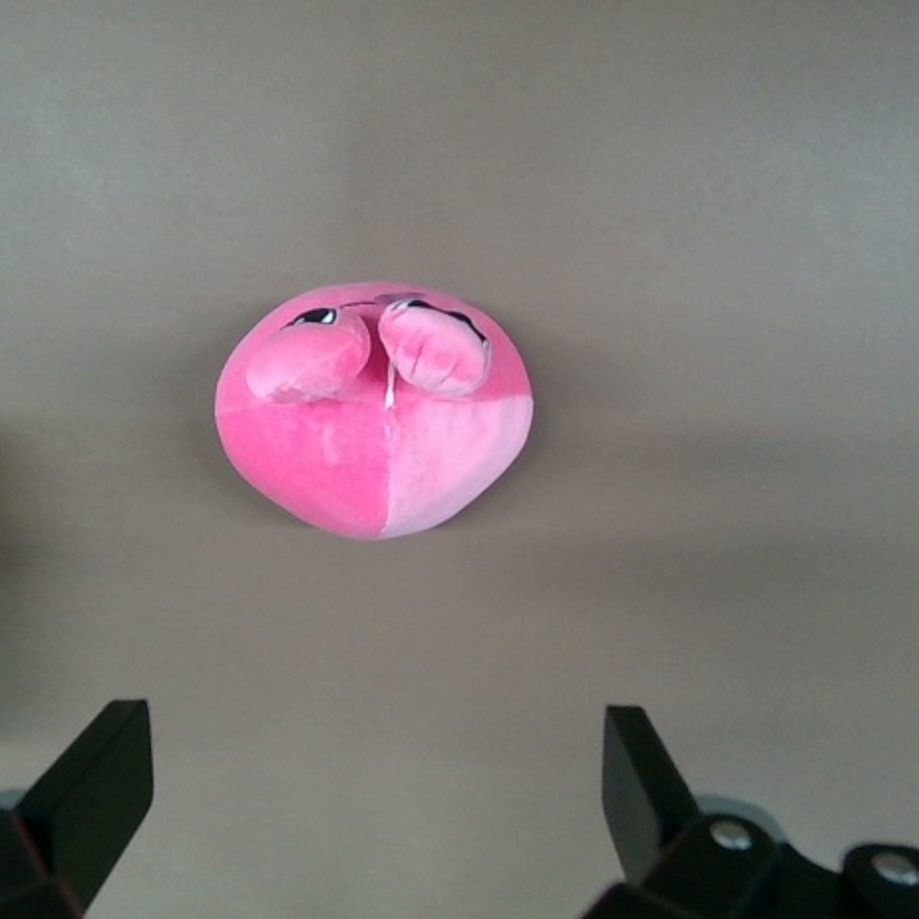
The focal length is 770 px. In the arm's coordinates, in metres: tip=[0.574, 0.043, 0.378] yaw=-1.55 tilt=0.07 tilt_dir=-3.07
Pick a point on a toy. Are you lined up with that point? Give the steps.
Toy: at (376, 400)
Where the gripper would land: (409, 470)
Gap right in the image ≈ -0.015 m
Gap up in the image ≈ 0.038 m
Image right, in the arm's axes = (cos(yaw), sin(yaw)) = (cos(-1.55), sin(-1.55)) = (0.021, -1.000)
Image up, in the arm's axes = (-sin(yaw), cos(yaw)) = (1.000, 0.021)
Move = gap right × image right + gap up × image up = -0.015 × (0.021, -1.000) + 0.038 × (1.000, 0.021) = (0.038, 0.016) m
New position = tip + move = (0.574, 0.043) + (0.038, 0.016) = (0.612, 0.059) m
Distance to move = √(0.038² + 0.016²) = 0.041 m
Lined up (within 0.02 m)? 0.041 ≥ 0.02, so no
